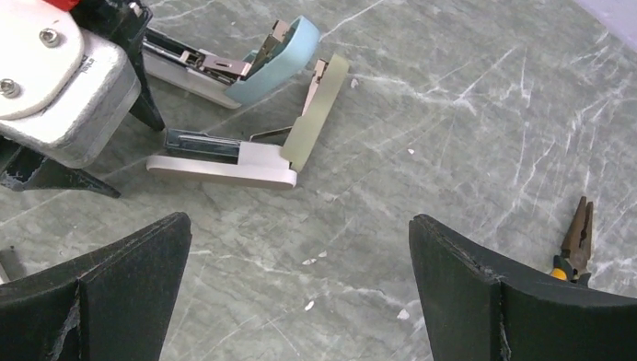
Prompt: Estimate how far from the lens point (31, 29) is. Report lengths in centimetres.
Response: 12.2 centimetres

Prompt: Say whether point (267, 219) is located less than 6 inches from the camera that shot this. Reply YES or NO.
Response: NO

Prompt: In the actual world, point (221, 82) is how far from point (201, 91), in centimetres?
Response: 2.4 centimetres

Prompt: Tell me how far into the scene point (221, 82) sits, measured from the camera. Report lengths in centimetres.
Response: 29.1 centimetres

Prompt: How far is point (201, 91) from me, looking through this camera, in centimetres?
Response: 30.5 centimetres

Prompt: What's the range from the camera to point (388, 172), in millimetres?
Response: 337 millimetres

